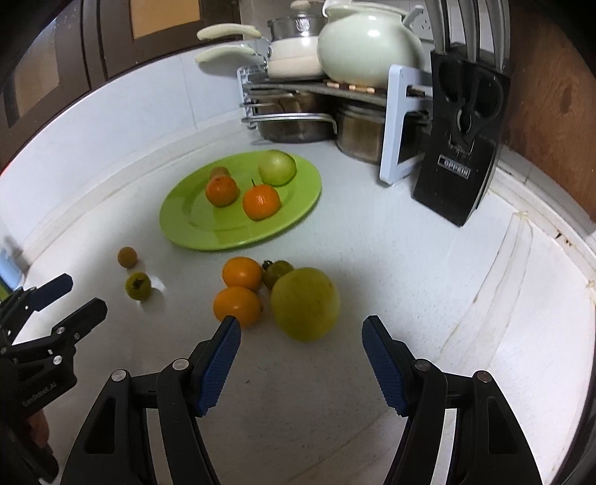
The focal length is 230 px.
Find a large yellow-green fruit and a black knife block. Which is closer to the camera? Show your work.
Large yellow-green fruit: at (305, 299), depth: about 14.4 cm
Black knife block: at (456, 172), depth: about 20.8 cm
Comparison: 14.4 < 20.8
Closer to the camera: large yellow-green fruit
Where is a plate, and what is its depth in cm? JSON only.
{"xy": [191, 223], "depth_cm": 25.7}
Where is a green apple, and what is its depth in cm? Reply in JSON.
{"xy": [276, 165], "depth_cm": 27.3}
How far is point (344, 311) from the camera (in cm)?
18.3
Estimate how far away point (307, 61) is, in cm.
29.0
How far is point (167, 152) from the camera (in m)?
0.417
